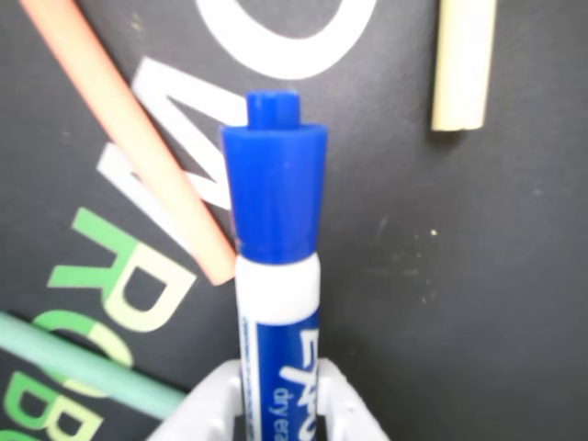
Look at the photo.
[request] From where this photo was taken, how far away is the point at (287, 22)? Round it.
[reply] 0.07 m
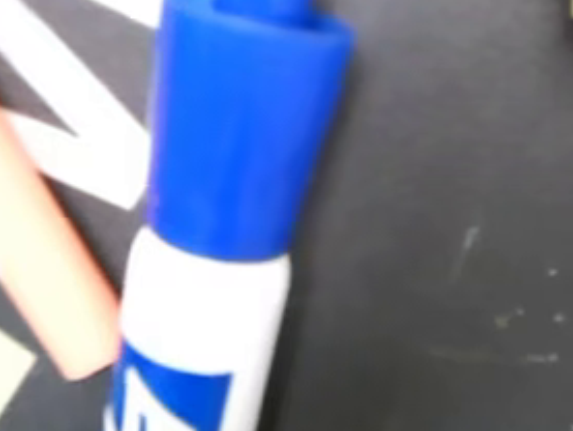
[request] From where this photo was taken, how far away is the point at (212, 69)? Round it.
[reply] 0.06 m
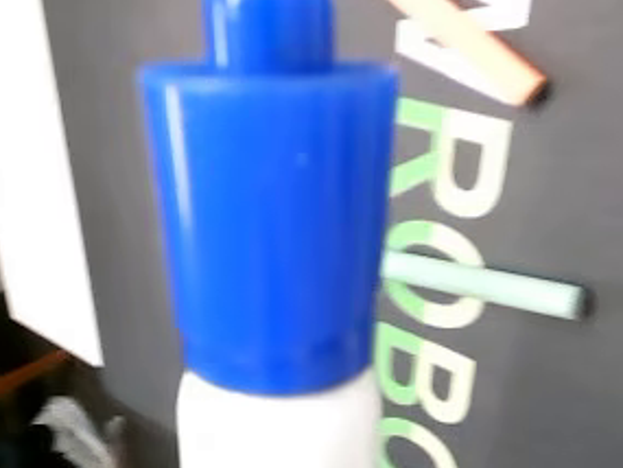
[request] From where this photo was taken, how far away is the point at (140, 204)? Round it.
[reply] 0.34 m
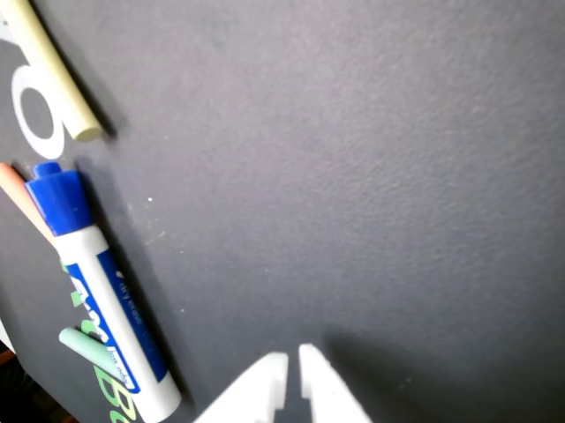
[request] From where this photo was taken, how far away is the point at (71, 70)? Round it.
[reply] 0.11 m
